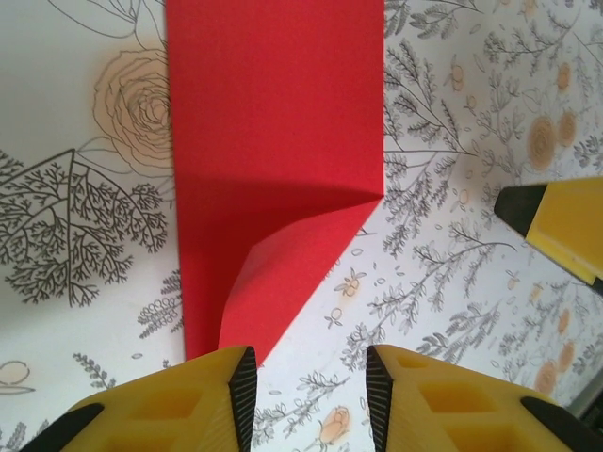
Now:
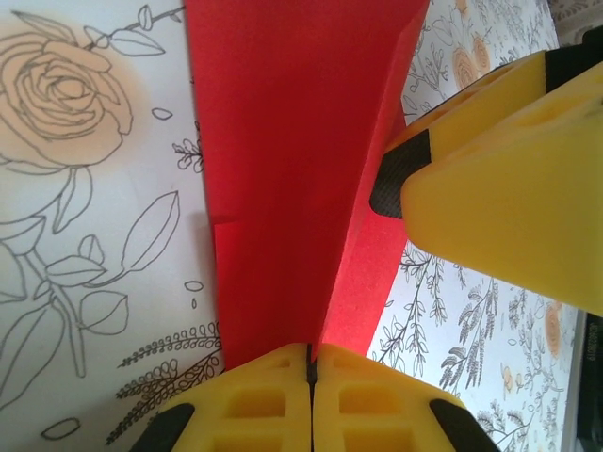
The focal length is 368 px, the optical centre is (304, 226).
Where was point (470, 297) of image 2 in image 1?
[469, 307]
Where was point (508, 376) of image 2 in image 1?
hidden
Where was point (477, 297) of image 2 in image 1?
[475, 311]
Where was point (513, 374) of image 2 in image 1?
hidden
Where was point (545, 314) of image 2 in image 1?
[542, 365]
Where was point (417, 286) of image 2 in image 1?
[426, 275]
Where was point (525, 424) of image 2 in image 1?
hidden
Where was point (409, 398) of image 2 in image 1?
on the gripper
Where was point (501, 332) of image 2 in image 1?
[487, 350]
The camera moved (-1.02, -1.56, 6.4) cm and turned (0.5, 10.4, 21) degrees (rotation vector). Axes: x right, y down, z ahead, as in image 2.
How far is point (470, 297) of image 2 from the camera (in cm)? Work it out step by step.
Same point in image 1: (469, 307)
Lens distortion: small
Corrected for the turn = (469, 307) rotated by (-0.5, -10.4, -21) degrees = (412, 256)
Shift in x = 412 - 470 = -58 px
Pixels from centre = 412 - 304 = 108 px
Depth = (focal length * move right - pixels from centre * move ahead) / shift = (368 * (-1.02) - 108 * 6.4) / (-58) = (-375.36 - 691.2) / (-58) = -1066.56 / (-58) = 18.4 cm
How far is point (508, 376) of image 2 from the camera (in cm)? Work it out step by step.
Same point in image 1: hidden, so can't triangulate
Depth ≈ 20.9 cm
